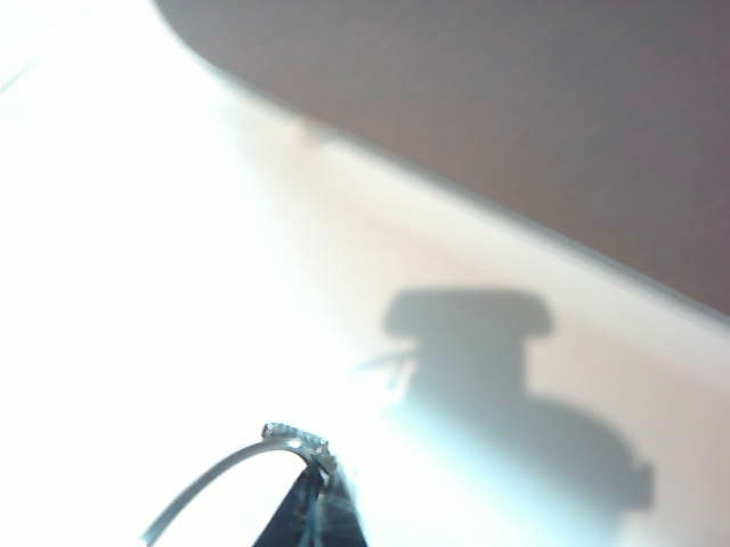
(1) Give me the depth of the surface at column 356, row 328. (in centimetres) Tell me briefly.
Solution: Looks like 29.0 centimeters.
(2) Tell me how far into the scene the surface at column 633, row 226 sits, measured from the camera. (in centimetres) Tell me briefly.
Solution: 22.7 centimeters from the camera.
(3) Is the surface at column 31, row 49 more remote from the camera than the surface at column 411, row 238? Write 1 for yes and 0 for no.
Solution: 1
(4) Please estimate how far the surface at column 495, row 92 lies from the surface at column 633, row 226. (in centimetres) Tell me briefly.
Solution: Best guess: 8.6 centimeters.
